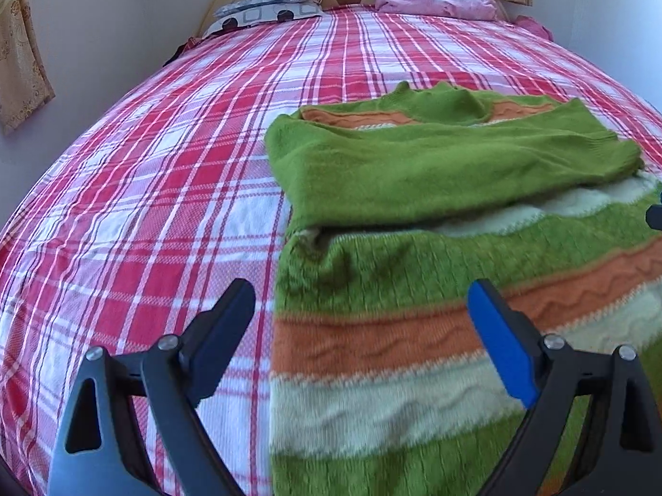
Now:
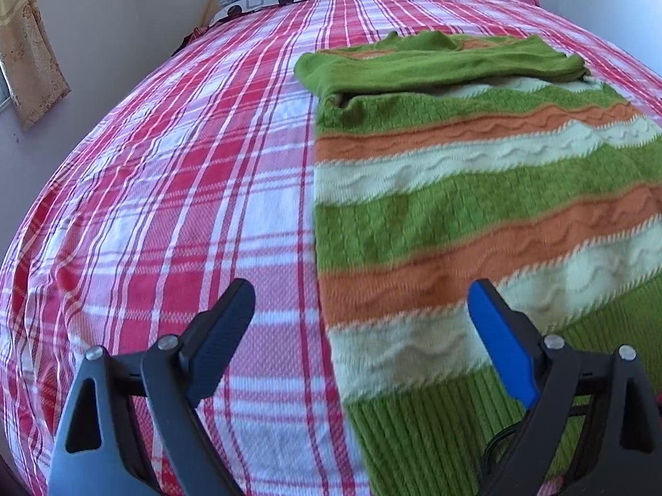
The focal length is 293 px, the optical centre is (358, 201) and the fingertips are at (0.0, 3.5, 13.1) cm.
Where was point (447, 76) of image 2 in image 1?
[485, 195]
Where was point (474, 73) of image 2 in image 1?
[523, 191]
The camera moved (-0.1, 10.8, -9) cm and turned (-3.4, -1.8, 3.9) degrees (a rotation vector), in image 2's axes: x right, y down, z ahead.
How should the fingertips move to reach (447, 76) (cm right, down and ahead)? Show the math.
Match in image 1: (485, 195)
Lens distortion: too large to triangulate
Estimated depth ≈ 27.4 cm
Right of the camera ≈ 9.2 cm
Down from the camera ≈ -13.1 cm
From the fingertips = (right, down, depth) − fingertips = (9.2, -13.1, 27.4) − (0.0, 3.5, 13.1) = (9.2, -16.6, 14.3) cm
Between the fingers? no
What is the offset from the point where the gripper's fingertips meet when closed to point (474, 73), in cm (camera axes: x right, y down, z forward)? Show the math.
Match in image 1: (523, 191)
Lens distortion: too large to triangulate
Estimated depth ≈ 27.0 cm
Right of the camera ≈ 12.2 cm
Down from the camera ≈ -13.5 cm
From the fingertips = (right, down, depth) − fingertips = (12.2, -13.5, 27.0) − (0.0, 3.5, 13.1) = (12.2, -17.0, 13.9) cm
Between the fingers? no
